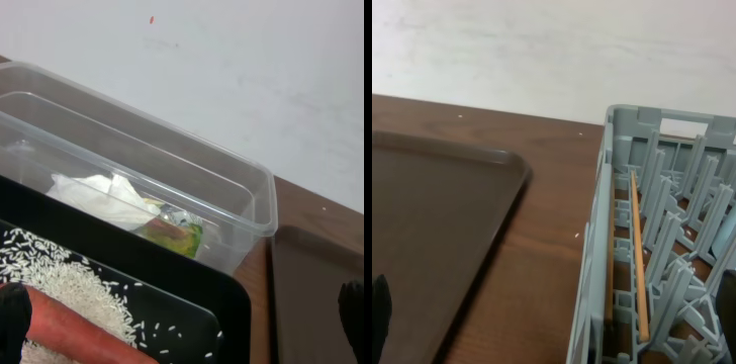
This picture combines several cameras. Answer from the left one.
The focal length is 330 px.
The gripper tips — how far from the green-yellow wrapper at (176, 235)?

Looks like 0.219m.

